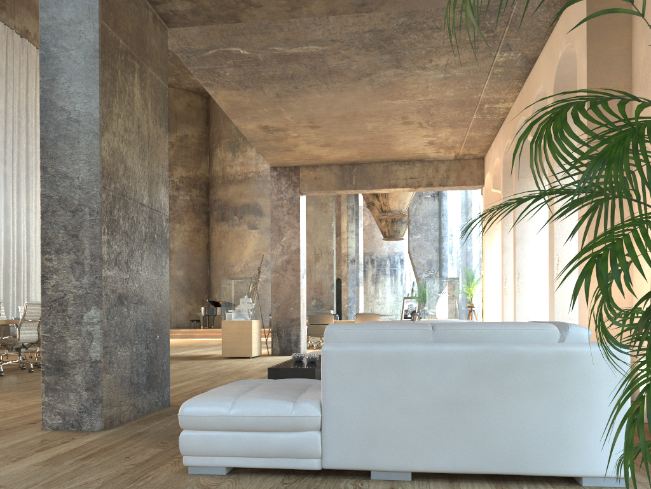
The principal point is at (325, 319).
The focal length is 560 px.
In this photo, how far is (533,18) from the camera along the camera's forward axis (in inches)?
229

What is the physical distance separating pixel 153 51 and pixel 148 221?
55.4 inches

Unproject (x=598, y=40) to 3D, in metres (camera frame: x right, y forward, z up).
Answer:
(2.43, 4.98, 2.49)

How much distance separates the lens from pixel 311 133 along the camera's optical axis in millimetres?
9364

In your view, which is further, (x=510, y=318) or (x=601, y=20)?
(x=510, y=318)

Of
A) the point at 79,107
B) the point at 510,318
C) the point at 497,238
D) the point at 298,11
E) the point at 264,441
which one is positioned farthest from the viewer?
the point at 497,238

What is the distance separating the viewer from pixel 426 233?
57.1 feet

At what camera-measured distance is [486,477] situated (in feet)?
8.50

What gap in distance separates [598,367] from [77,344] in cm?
315

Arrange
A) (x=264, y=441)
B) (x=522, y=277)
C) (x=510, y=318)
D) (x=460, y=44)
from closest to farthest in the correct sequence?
(x=264, y=441) → (x=460, y=44) → (x=522, y=277) → (x=510, y=318)

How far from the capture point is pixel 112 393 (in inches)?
152

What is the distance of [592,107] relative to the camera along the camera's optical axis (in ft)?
5.36

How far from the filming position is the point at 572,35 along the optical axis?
17.7 ft

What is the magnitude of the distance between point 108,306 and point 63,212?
2.27 feet

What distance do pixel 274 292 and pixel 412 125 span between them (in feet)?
14.1

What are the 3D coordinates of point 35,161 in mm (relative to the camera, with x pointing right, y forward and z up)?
(-8409, 16189, 4593)

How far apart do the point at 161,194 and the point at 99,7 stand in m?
1.41

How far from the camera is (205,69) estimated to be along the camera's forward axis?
22.8 feet

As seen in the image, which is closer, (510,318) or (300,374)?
(300,374)

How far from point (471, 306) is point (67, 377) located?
920 centimetres

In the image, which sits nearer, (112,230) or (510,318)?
(112,230)

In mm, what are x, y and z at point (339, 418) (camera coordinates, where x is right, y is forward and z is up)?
(66, 2573, -453)

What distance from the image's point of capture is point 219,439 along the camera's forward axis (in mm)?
2636
